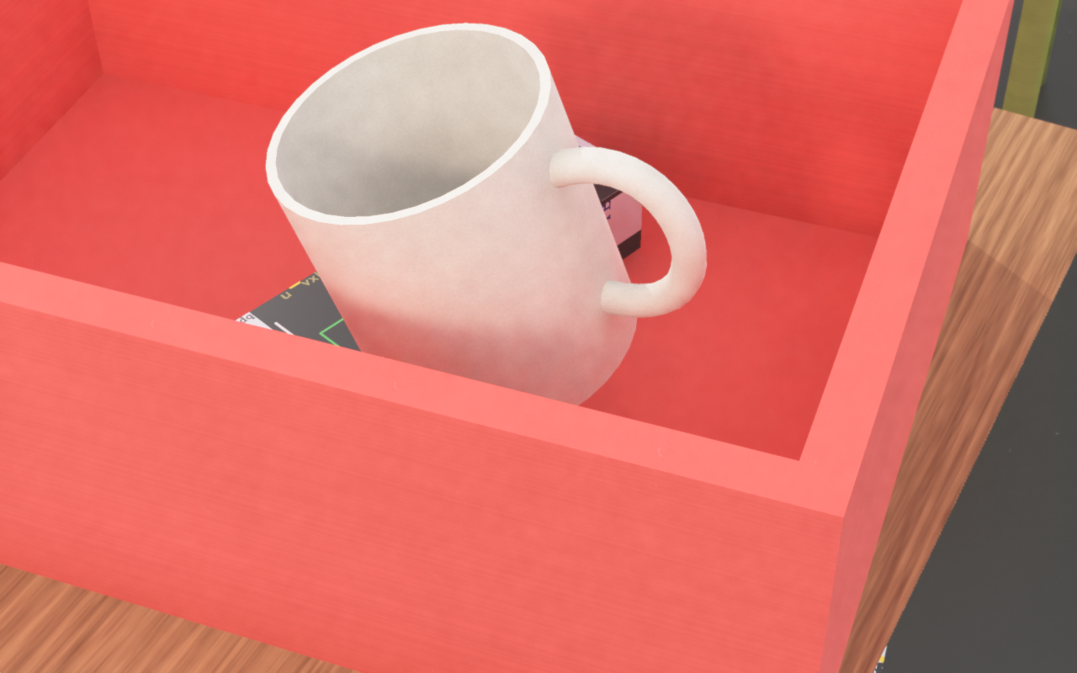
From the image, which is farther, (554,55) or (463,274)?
(554,55)

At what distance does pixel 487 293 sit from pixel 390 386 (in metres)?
0.057

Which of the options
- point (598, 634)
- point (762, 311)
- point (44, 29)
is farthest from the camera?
point (44, 29)

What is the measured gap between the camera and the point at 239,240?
667 millimetres

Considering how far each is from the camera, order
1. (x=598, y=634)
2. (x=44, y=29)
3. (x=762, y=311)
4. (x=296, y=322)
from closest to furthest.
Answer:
(x=598, y=634) → (x=296, y=322) → (x=762, y=311) → (x=44, y=29)

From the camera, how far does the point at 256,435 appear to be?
0.464 meters

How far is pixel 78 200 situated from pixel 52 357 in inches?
8.89

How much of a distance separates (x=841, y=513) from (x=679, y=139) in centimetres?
28.3

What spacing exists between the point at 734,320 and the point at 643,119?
9.0 cm

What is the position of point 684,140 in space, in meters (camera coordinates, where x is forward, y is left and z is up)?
(0.664, -0.055, 0.074)

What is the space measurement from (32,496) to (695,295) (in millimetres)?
246

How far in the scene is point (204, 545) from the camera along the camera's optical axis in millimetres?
508

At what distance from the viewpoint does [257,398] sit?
45.4 cm

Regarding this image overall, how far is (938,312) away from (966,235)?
70 mm

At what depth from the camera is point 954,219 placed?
0.555 meters

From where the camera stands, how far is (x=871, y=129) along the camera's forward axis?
0.631 metres

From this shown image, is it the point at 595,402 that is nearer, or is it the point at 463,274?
the point at 463,274

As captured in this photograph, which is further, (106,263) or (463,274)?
(106,263)

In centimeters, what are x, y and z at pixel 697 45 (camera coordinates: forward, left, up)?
(63.4, -5.7, 10.5)

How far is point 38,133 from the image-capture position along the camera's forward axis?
714 millimetres

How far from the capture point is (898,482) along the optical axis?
1.886ft

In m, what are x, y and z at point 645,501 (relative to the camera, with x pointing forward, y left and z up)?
(0.427, -0.026, -0.040)

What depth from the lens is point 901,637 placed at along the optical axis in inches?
55.34
